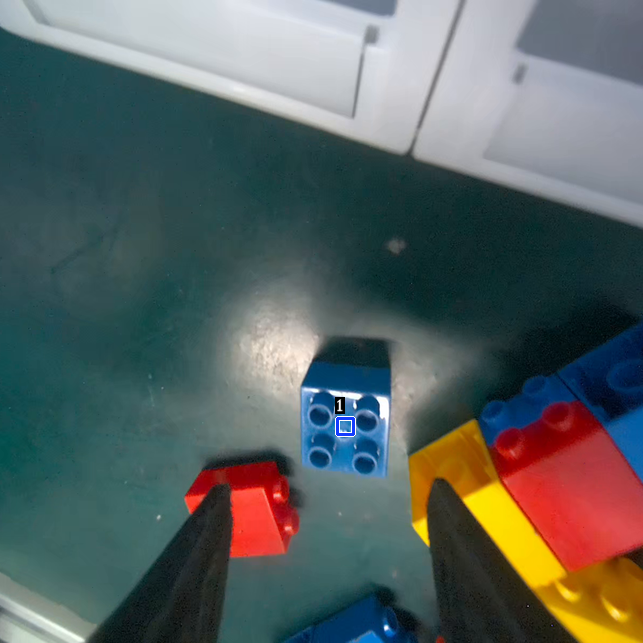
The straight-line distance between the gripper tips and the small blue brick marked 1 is 3.5 centimeters.
